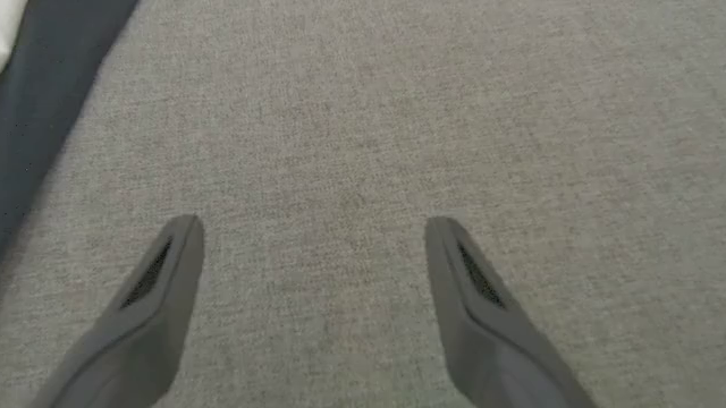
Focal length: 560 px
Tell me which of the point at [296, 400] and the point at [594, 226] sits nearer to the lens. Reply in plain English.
The point at [296, 400] is closer to the camera.

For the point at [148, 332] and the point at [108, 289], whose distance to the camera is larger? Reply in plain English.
The point at [108, 289] is deeper.

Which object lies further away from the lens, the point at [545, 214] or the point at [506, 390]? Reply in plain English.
The point at [545, 214] lies farther out.

